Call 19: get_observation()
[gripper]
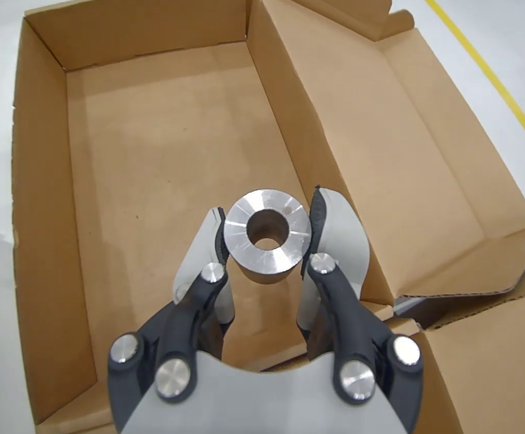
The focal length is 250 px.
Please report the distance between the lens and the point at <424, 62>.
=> 31.0cm.
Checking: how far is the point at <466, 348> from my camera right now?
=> 15.3cm.
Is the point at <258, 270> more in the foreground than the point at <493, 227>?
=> Yes.
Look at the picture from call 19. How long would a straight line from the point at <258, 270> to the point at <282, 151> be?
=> 17.1cm.
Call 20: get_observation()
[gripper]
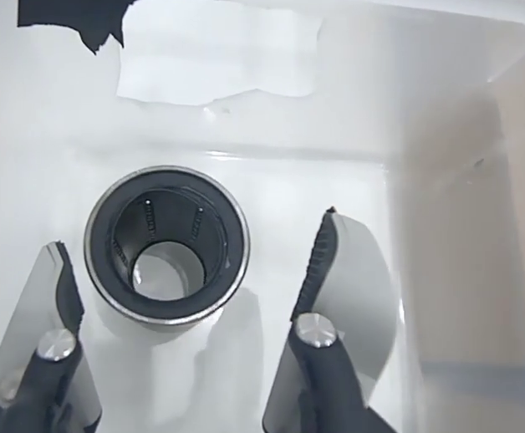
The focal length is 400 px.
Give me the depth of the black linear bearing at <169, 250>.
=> 19.0cm.
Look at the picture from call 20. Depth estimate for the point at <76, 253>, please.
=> 17.9cm.
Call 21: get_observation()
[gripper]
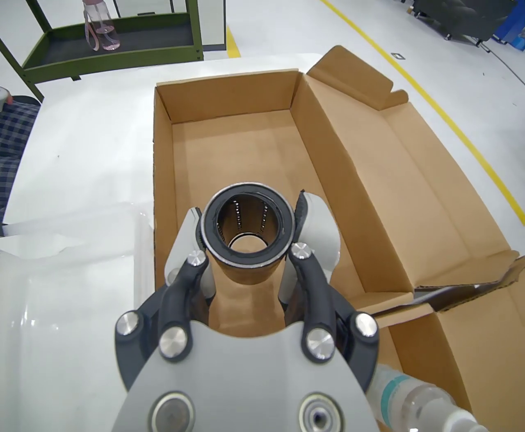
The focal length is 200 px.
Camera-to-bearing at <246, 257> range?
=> 9.7cm.
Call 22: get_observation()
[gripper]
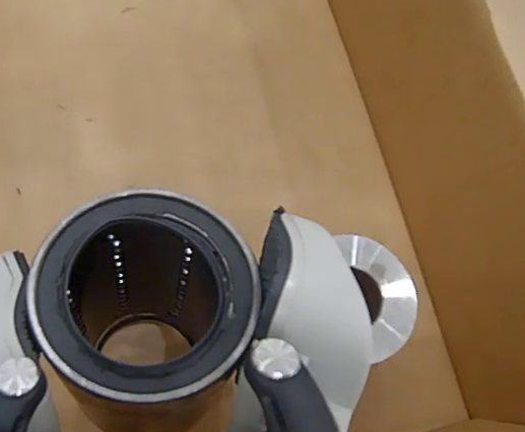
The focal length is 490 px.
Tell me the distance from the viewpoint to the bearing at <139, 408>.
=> 9.3cm.
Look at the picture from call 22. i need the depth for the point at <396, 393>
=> 19.1cm.
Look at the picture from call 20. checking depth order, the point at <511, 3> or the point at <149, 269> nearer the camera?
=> The point at <511, 3>.
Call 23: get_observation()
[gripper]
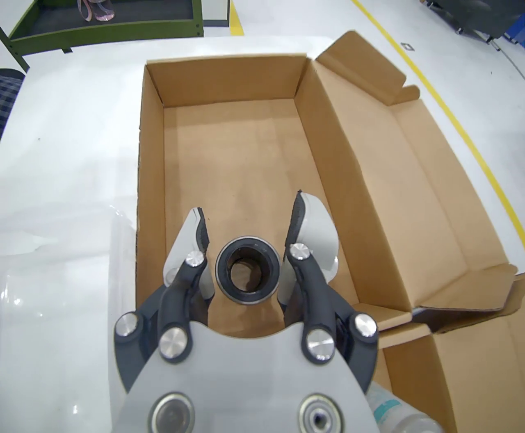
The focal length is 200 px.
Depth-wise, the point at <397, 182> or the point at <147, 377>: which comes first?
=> The point at <147, 377>.
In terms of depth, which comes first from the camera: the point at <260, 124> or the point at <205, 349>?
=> The point at <205, 349>.
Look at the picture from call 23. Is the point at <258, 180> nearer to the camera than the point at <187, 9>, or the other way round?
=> The point at <258, 180>.
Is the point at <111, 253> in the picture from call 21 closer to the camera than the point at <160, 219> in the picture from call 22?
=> No.
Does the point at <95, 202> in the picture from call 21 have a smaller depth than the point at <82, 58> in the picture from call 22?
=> No.
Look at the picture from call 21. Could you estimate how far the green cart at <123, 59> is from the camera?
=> 66.6cm.
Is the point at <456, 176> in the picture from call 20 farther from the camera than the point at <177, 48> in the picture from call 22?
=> No.
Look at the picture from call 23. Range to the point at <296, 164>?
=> 26.9cm.
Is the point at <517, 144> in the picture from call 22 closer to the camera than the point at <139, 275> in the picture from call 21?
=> No.
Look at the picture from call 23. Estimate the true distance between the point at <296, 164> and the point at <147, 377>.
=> 25.9cm.
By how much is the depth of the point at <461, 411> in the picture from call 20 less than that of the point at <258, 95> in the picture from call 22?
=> 5.1cm.
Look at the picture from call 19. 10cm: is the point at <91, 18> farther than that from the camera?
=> Yes.
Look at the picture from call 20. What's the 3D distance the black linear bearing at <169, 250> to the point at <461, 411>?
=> 14.3cm.
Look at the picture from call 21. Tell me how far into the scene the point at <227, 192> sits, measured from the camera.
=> 11.4cm.
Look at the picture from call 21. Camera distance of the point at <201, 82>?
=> 27.1cm.
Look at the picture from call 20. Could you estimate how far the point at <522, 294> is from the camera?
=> 14.5cm.
